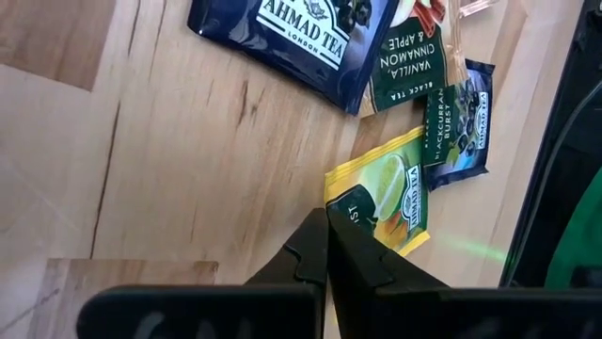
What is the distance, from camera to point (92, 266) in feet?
0.24

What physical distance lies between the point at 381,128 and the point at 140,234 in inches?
3.79

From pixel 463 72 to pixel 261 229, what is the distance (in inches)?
4.58

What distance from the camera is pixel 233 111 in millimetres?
88

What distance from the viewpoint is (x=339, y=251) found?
0.08 metres

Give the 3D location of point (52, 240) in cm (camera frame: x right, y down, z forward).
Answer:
(-5.7, 1.5, 6.9)

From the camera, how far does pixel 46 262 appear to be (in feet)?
0.23

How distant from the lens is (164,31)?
7.4 centimetres

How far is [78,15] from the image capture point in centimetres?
6.3

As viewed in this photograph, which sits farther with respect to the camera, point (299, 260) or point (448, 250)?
point (448, 250)

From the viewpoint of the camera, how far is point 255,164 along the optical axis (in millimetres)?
96

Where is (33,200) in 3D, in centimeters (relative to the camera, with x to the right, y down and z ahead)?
(-5.8, 0.6, 6.5)

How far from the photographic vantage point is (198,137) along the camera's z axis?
0.08 meters

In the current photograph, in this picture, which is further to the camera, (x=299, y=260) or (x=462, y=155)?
(x=462, y=155)

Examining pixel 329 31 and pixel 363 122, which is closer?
pixel 329 31

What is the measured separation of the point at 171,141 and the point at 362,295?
0.197 ft

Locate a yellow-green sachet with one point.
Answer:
(382, 203)

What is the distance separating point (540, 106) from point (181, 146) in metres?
0.28
